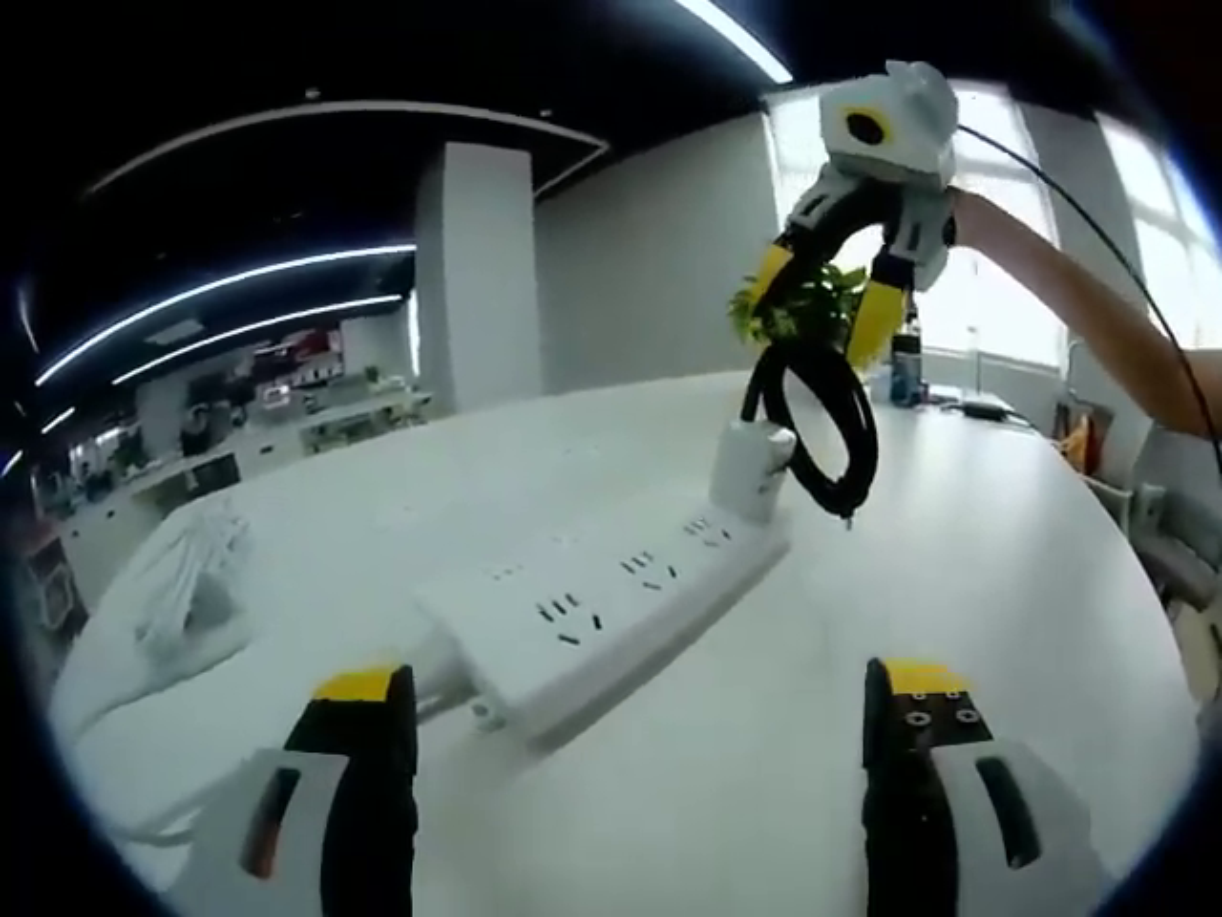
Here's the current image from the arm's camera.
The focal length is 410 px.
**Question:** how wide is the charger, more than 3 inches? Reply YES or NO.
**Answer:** NO

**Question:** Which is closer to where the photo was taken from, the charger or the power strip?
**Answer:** The power strip

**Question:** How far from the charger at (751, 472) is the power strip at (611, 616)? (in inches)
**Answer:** 4.4 inches

